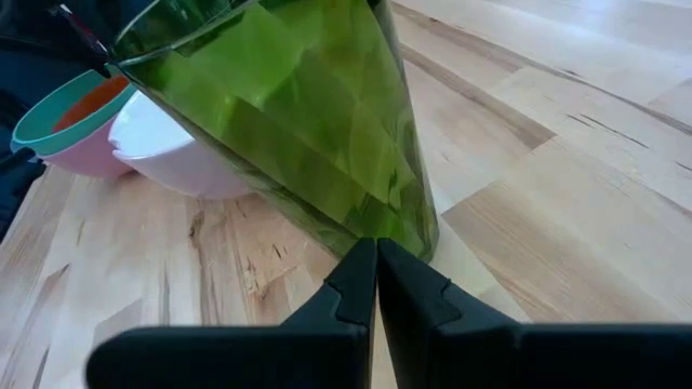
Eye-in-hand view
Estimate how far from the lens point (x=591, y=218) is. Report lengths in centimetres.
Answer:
17.5
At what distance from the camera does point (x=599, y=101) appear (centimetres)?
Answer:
21.8
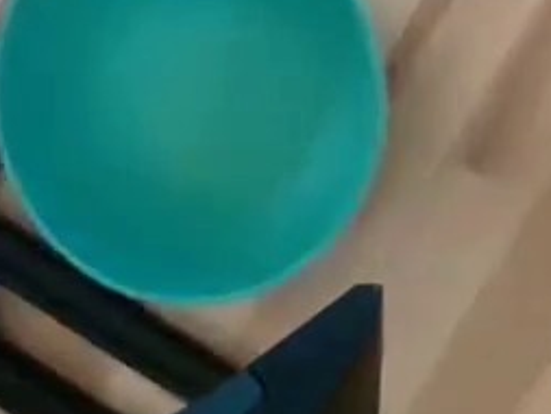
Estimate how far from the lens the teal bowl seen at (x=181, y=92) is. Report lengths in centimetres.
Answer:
32.5
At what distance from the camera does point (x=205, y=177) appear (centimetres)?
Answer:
32.6
